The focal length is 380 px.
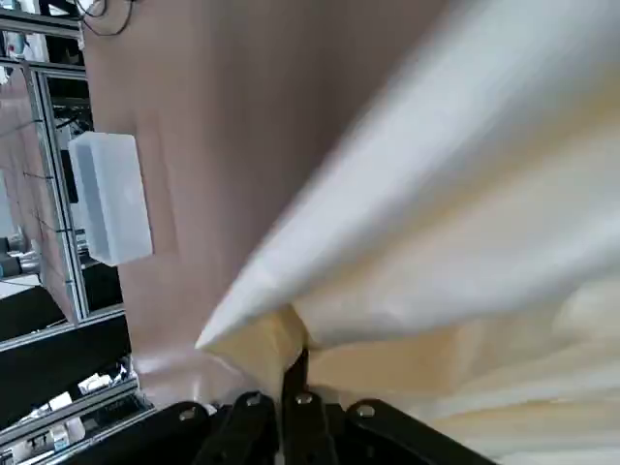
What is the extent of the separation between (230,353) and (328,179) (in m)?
0.083

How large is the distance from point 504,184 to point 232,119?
0.468m

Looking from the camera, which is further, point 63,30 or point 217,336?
point 63,30

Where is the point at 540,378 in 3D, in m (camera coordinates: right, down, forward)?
(0.162, 0.102, 0.263)

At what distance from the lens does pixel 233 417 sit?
0.101 meters

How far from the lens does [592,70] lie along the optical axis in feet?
0.583

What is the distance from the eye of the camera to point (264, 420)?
10.2 centimetres

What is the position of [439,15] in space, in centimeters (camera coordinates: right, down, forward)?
(10.9, -18.7, 31.8)

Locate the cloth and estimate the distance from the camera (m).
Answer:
(454, 203), 0.186 m

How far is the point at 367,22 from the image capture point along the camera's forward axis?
0.372m

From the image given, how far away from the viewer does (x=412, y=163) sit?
0.163 metres

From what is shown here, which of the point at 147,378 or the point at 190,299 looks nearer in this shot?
the point at 190,299

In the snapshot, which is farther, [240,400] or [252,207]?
[252,207]

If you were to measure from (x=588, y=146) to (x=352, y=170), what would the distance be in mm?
139

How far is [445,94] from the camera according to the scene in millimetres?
161

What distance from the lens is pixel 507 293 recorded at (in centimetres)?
19.9

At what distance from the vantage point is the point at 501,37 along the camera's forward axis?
0.161m

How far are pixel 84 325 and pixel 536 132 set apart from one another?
1950mm
